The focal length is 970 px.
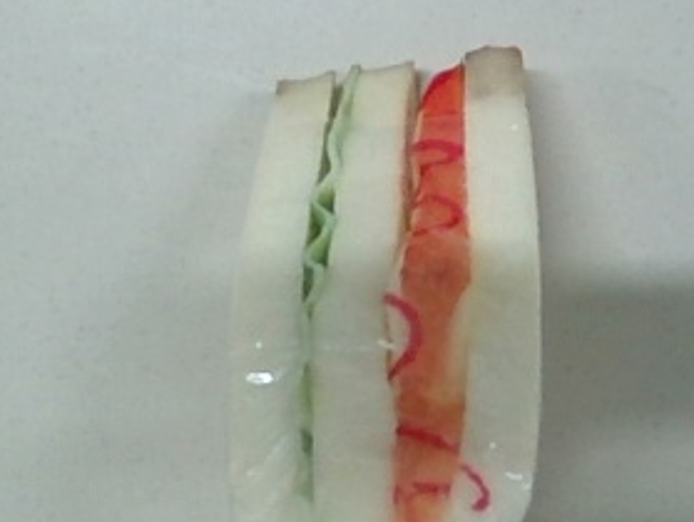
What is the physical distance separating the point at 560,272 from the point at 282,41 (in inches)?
2.88

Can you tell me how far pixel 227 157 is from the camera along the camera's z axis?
20.2 centimetres

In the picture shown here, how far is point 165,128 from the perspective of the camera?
0.666 feet

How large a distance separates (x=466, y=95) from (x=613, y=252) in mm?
51

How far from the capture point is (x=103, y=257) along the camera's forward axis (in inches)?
8.20

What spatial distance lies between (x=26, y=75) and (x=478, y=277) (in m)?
0.11

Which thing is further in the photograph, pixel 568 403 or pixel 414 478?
pixel 568 403

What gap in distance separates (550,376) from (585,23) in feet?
0.24

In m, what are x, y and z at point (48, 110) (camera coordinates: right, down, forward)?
(-0.060, -0.031, 0.205)

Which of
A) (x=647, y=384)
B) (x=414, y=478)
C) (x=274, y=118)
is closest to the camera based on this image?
(x=414, y=478)

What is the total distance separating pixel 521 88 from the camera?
16.7 centimetres

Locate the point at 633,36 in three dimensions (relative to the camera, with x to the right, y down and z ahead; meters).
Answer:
(0.057, -0.045, 0.188)

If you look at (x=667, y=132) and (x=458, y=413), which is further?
(x=667, y=132)

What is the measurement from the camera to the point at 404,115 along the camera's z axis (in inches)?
6.58

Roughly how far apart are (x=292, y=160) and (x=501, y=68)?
1.64 inches

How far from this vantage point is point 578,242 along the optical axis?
19.5cm

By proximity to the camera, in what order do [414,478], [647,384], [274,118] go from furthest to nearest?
[647,384] → [274,118] → [414,478]

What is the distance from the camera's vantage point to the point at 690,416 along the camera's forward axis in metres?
0.20

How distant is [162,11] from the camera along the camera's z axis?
0.655ft

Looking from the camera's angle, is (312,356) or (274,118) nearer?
(312,356)

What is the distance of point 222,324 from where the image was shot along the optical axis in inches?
8.15

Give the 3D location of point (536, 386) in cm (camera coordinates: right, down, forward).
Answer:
(2.6, 1.8, 13.2)

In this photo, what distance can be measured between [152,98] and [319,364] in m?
0.09
